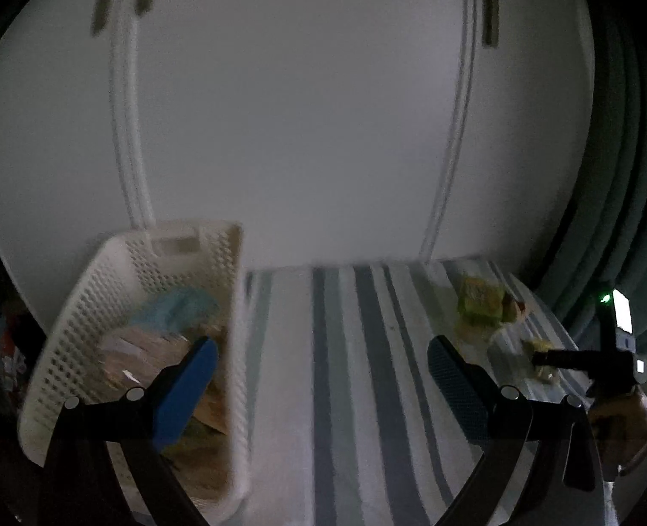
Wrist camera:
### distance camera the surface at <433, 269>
431 mm

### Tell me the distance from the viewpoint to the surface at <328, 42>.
218 mm

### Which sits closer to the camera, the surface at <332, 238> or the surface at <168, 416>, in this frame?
the surface at <168, 416>

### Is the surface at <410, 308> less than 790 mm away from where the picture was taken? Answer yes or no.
yes

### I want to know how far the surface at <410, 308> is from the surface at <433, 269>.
118 mm

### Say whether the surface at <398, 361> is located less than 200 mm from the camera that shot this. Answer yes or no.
no

